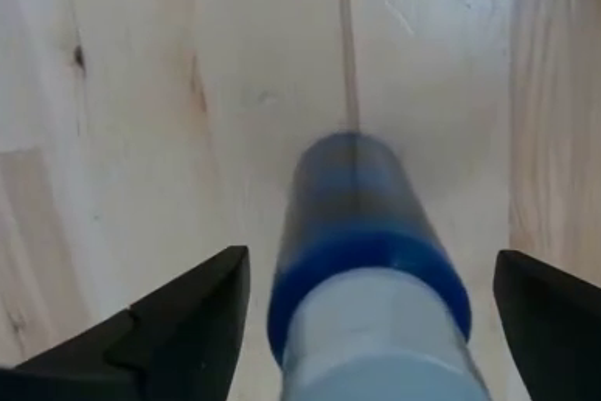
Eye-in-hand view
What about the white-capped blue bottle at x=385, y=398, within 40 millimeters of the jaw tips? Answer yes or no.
no

